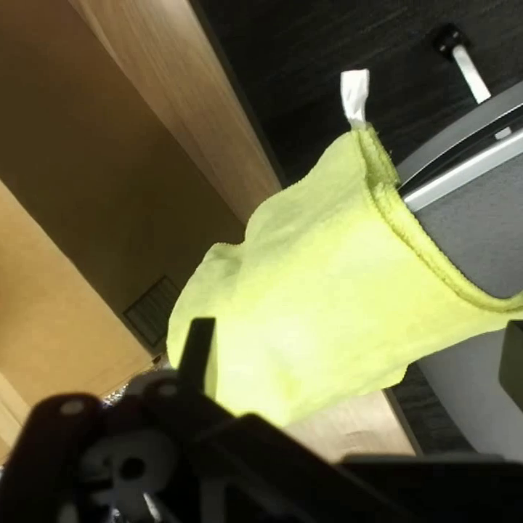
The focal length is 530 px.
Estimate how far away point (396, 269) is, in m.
0.23
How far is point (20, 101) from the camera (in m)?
0.45
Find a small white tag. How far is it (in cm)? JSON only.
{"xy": [354, 94], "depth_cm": 32.0}
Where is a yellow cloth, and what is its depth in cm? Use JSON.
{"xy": [317, 290], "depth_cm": 24.8}
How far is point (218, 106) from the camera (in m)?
0.60
